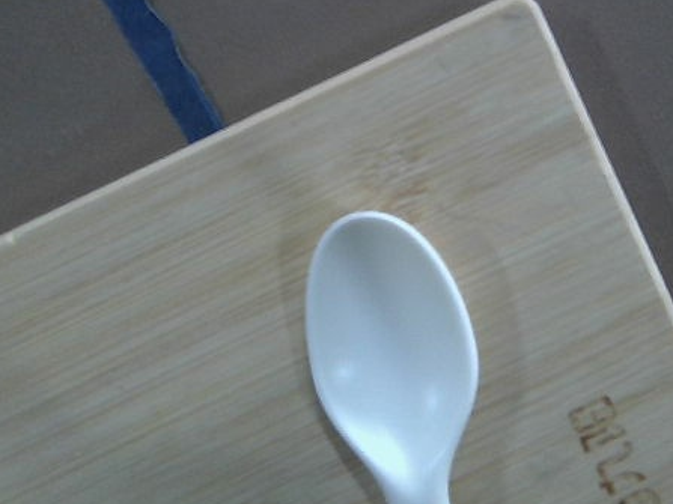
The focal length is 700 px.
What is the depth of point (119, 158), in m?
0.159
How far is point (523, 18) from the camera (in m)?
0.145
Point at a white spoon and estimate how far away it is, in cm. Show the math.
Position in the image: (392, 348)
Edges: (313, 379), (476, 379)
Size in the image = 476 - 313 = 163 px
True size ≈ 3.4 cm
Distance from the camera = focal length · true size / size in the image = 700 · 3.4 / 163 = 14.6 cm
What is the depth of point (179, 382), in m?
0.147
